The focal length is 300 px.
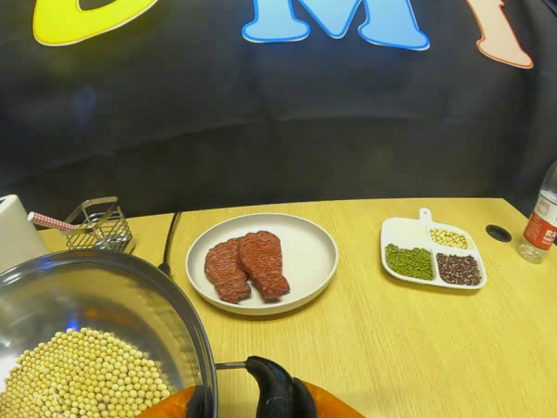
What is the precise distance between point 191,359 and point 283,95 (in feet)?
1.629

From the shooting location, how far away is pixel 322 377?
0.826 ft

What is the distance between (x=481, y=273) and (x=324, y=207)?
0.322 meters

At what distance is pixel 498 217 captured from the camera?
0.534 metres

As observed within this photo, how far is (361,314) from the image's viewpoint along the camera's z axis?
327 millimetres

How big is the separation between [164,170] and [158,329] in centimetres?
44.4

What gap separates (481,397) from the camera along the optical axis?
0.198 meters

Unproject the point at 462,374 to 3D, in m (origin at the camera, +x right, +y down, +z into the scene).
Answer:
(0.209, 0.186, 0.229)

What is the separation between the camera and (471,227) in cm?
49.9

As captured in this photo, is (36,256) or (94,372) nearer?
(94,372)

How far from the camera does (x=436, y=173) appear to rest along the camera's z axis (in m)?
0.594

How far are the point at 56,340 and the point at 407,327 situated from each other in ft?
1.211

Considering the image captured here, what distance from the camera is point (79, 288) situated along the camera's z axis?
20.3 centimetres

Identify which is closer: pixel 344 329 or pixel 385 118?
pixel 344 329

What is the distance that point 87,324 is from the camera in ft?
0.645

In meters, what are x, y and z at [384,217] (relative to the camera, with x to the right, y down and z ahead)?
(0.198, 0.012, 0.535)

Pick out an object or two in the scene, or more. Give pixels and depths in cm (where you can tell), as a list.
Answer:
- pot (69, 300): 20.1 cm
- wooden table (466, 367): 23.7 cm
- water bottle (547, 209)

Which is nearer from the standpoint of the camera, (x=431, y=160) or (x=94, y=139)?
(x=94, y=139)
